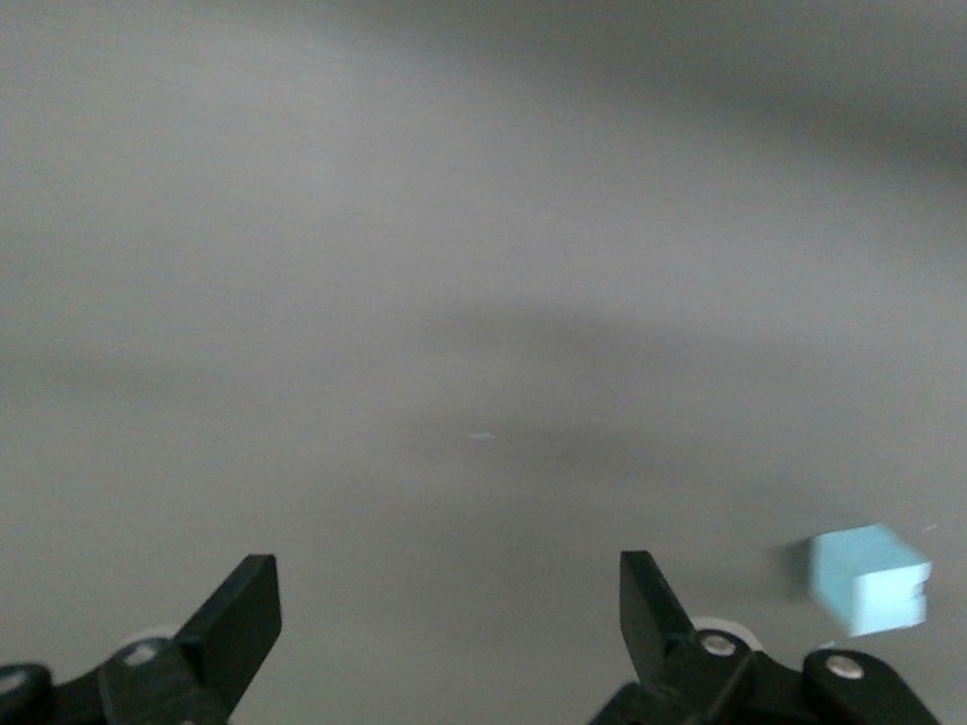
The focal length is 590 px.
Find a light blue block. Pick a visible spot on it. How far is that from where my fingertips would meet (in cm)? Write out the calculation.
Where the fingertips would meet: pixel (451, 590), depth ≈ 16.4 cm
Light blue block: pixel (868, 577), depth ≈ 47.6 cm
Ahead = object depth − fingertip depth = 47.6 − 16.4 = 31.2 cm
Right of the fingertips ≈ 32.2 cm
Down from the fingertips ≈ 10.9 cm
Straight-line distance = √(ahead² + right² + down²) = √(31.2² + 32.2² + 10.9²) = 46.1 cm
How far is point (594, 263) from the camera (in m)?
0.443
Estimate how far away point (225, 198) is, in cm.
41.2
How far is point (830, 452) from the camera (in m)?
0.506
